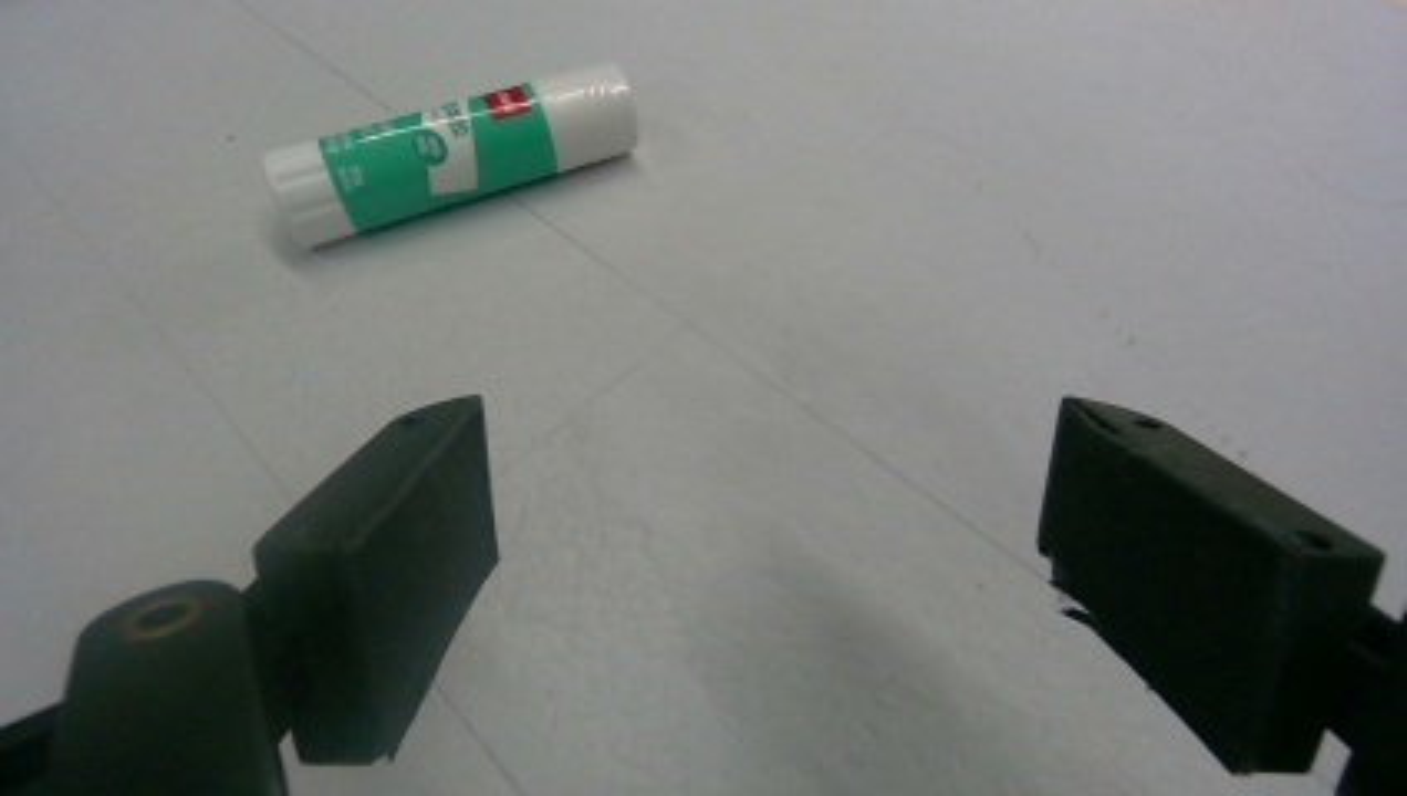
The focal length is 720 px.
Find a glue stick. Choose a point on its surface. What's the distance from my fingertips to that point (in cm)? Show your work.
Where the fingertips would meet: pixel (758, 453), depth ≈ 11.2 cm
Glue stick: pixel (433, 157), depth ≈ 18.7 cm
Forward = object depth - fingertip depth = 18.7 - 11.2 = 7.5 cm
Right of the fingertips ≈ -7.9 cm
Down from the fingertips ≈ -7.1 cm
Distance = √(forward² + right² + down²) = √(7.5² + (-7.9)² + (-7.1)²) = 13.0 cm
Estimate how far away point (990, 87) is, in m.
0.237
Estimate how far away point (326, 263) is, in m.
0.193
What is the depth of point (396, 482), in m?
0.074
